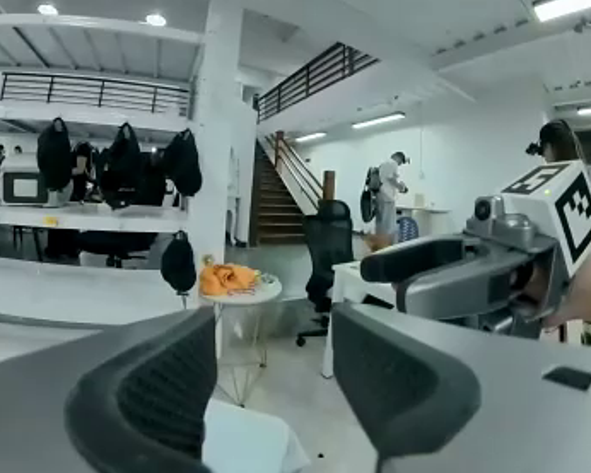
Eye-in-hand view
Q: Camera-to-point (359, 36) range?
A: About 6.1 ft
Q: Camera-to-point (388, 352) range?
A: About 0.2 ft
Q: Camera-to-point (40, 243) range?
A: About 5.5 ft
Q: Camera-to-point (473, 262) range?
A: About 0.5 ft
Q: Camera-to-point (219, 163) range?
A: About 4.7 ft
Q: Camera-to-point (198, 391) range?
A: About 0.3 ft
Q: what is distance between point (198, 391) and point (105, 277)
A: About 5.1 ft
